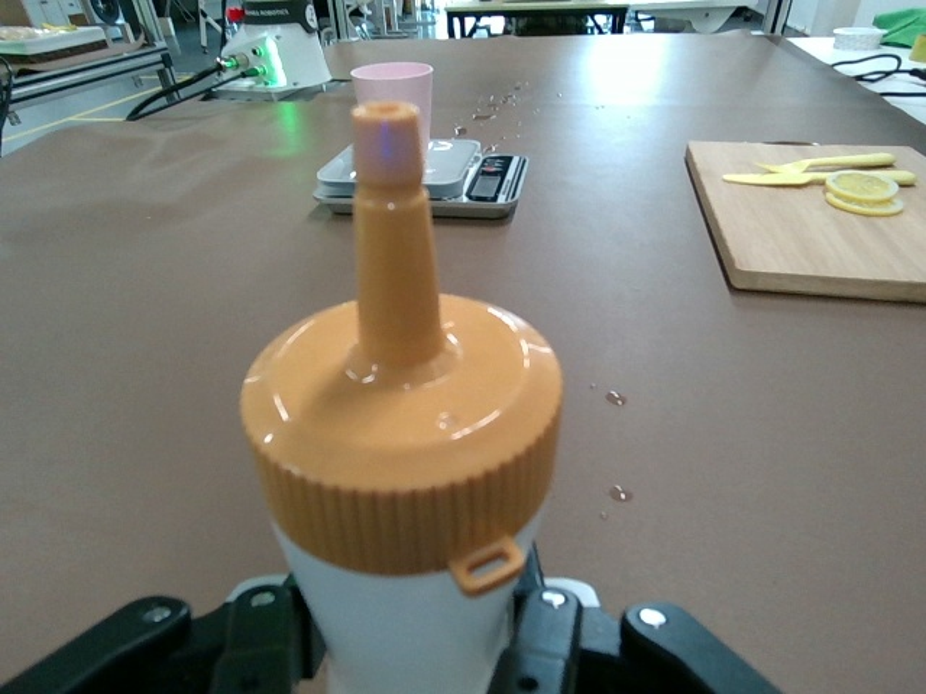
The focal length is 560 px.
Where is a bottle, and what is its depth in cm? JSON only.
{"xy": [400, 412], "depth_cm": 8.0}
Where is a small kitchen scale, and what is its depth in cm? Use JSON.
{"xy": [468, 184], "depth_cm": 55.1}
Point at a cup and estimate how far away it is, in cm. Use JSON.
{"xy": [381, 80], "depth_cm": 48.9}
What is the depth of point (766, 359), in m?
0.346
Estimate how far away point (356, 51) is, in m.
1.425
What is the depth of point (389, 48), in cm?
145.9
